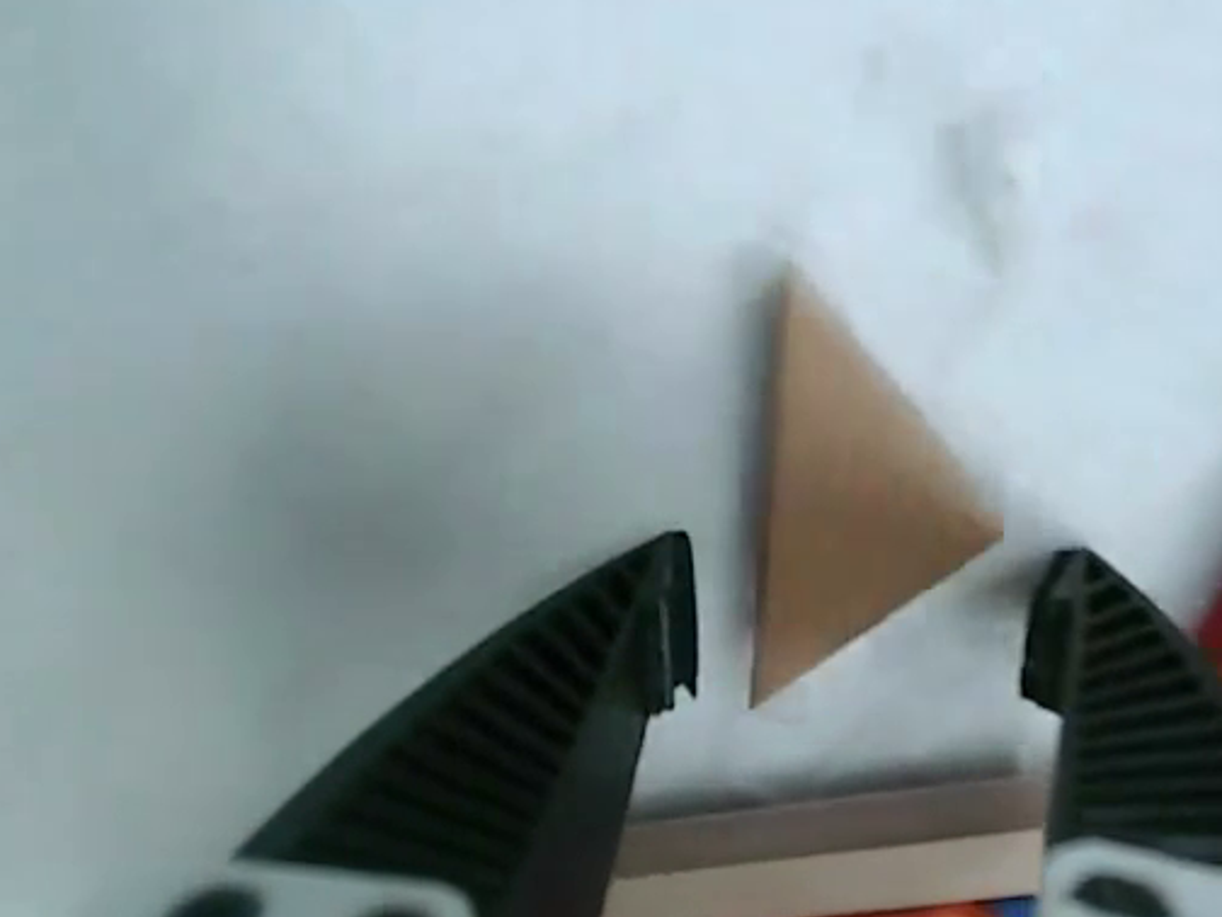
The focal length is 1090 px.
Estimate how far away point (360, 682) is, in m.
0.135
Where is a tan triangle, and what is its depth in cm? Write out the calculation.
Pixel: (874, 515)
Edge pixels: (768, 490), (983, 505)
Apparent span = sqrt((983 - 768)^2 + (505 - 490)^2) = 216 px
Physical span: about 2.4 cm
Distance from the camera = focal length * physical span / apparent span = 1090 * 2.4 / 216 = 12.1 cm
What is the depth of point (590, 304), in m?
0.116
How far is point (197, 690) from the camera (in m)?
0.135
